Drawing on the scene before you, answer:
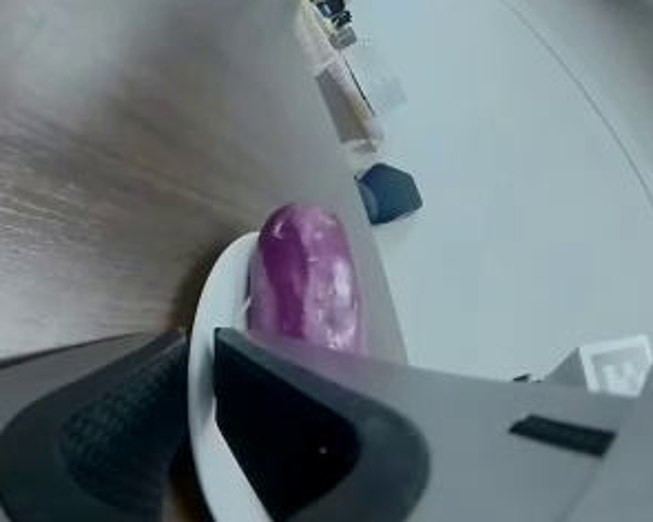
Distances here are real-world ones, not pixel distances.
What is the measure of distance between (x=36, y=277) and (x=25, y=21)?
0.097 metres

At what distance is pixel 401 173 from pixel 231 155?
7.418ft

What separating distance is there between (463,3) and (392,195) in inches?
70.60

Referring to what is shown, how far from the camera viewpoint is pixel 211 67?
0.638 feet

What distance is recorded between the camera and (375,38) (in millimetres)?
2568

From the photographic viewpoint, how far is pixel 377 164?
2382 millimetres

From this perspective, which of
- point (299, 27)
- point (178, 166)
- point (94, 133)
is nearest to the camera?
point (94, 133)

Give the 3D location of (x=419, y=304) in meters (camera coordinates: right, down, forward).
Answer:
(0.583, 0.276, 2.269)

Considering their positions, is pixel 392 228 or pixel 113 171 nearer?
pixel 113 171

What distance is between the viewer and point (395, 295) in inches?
91.36

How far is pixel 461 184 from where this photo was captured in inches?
89.33

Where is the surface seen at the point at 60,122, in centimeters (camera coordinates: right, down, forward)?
(-8.5, -4.3, 7.9)

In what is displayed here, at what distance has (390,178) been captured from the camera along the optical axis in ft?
7.476

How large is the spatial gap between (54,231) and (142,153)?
56mm

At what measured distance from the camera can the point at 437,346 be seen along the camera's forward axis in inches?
87.01

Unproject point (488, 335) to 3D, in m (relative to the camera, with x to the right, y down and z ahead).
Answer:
(0.970, 0.460, 2.131)

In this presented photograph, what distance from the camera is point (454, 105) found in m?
2.324

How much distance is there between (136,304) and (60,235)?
0.034m

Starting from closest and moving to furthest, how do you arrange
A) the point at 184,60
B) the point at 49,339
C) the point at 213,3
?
the point at 49,339, the point at 184,60, the point at 213,3

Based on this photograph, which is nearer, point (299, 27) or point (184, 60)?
point (184, 60)

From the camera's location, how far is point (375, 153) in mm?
2470

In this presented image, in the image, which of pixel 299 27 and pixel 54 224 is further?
pixel 299 27

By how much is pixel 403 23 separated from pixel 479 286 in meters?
2.122
